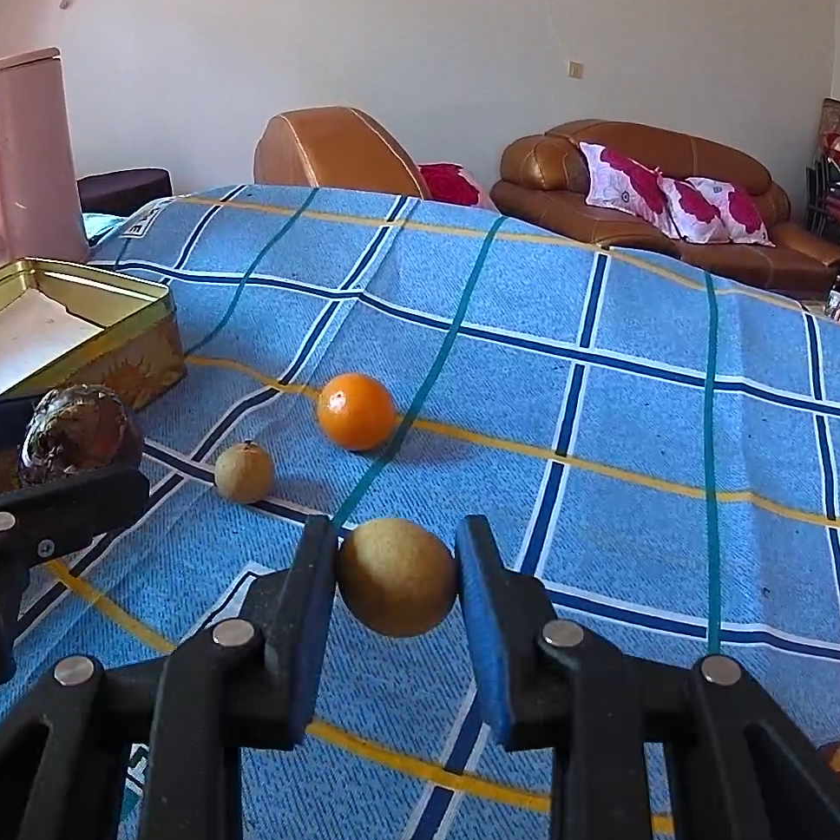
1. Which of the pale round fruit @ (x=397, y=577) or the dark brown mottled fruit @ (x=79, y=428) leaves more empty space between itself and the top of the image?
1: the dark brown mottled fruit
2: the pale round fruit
2
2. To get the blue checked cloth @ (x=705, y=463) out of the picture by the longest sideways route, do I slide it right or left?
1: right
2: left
2
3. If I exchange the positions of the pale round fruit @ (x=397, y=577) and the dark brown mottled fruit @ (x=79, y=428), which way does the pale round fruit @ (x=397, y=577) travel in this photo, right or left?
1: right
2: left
2
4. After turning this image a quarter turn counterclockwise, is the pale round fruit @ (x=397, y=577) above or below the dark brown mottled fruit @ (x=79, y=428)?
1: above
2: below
1
